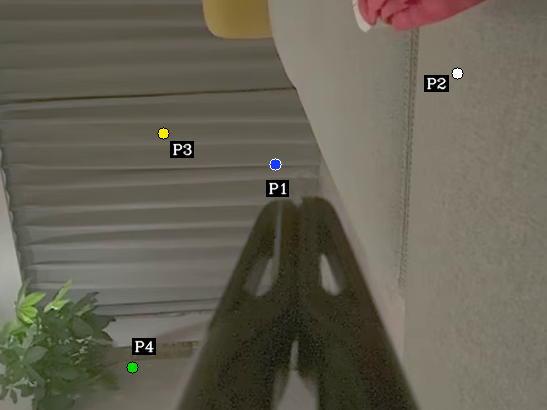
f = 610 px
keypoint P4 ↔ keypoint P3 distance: 1.45 meters
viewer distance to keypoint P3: 3.86 meters
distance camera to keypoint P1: 3.99 meters
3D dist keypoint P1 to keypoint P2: 3.69 meters
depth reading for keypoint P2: 0.30 meters
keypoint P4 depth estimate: 3.80 meters
